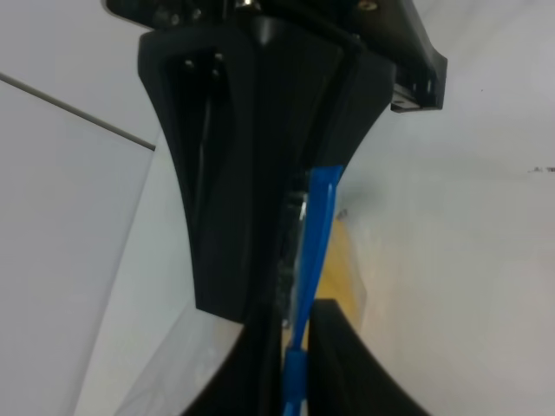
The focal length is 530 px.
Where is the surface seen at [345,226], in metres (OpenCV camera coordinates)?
(0.045, 0.014, 0.339)

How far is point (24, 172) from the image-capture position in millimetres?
448

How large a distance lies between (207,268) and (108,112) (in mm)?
414

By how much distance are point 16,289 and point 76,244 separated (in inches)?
2.46

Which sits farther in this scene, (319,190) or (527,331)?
(527,331)

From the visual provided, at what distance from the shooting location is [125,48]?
508 mm

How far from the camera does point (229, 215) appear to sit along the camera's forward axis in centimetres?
11.9

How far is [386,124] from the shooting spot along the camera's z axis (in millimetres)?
341

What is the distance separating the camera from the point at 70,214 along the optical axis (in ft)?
1.57

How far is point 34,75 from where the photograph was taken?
0.45 m

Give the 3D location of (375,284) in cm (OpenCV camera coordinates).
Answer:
(5.8, 4.7, 30.9)

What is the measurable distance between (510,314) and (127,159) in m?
0.38

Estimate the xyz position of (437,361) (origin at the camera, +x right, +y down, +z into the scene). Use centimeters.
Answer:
(8.2, 8.0, 26.9)

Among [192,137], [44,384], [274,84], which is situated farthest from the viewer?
[44,384]

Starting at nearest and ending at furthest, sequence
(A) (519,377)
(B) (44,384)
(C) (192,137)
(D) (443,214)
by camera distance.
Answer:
(C) (192,137) → (A) (519,377) → (D) (443,214) → (B) (44,384)

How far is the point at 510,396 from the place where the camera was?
0.24 m

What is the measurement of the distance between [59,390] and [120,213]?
168 millimetres

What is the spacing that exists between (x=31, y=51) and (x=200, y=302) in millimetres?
398

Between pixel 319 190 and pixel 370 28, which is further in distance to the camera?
pixel 370 28

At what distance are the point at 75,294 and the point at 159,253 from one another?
8.8 cm

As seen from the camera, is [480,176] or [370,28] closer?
[370,28]

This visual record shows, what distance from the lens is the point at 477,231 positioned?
0.907ft

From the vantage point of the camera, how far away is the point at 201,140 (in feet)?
0.43
